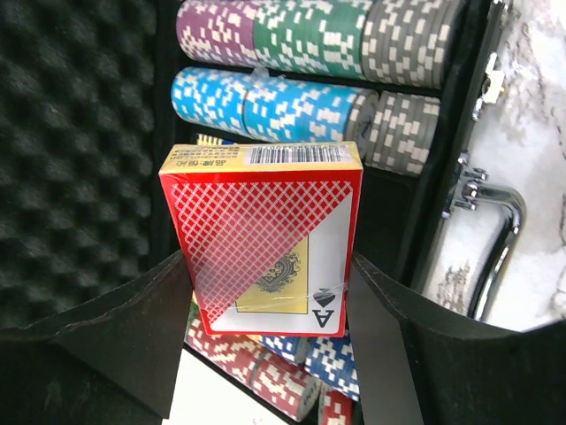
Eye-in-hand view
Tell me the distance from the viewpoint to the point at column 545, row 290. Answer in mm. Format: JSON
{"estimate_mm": 182}
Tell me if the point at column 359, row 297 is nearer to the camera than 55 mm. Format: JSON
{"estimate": false}
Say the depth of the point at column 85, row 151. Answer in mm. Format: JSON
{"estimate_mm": 237}
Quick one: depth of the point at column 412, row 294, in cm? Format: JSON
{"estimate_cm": 9.6}
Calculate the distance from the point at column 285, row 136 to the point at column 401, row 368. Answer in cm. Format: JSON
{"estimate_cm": 15.3}
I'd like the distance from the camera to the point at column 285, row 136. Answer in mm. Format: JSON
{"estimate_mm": 204}
